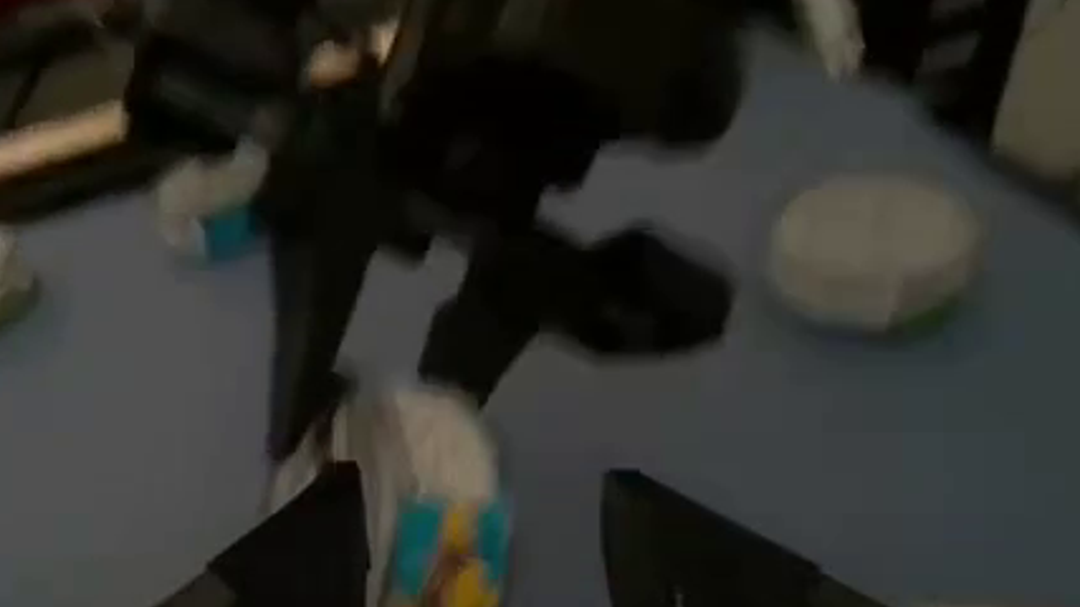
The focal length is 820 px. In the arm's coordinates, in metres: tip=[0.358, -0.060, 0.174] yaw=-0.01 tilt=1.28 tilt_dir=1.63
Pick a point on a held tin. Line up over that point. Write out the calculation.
Held tin: at (423, 537)
Where the gripper would land: below the image
Gap right in the image ≈ -0.021 m
Gap up in the image ≈ 0.041 m
Image right, in the arm's axes = (cos(yaw), sin(yaw)) = (cos(-0.01), sin(-0.01)) = (1.000, -0.010)
Image up, in the arm's axes = (-sin(yaw), cos(yaw)) = (0.010, 1.000)
Move = gap right · image right + gap up · image up = -0.021 · (1.000, -0.010) + 0.041 · (0.010, 1.000) = (-0.021, 0.041) m
Target = tip + move = (0.358, -0.060) + (-0.021, 0.041) = (0.337, -0.019) m
Length of the move = √((-0.021)² + 0.041²) = 0.046 m
Lined up before the move (within 0.02 m)? 0.046 ≥ 0.02, so no
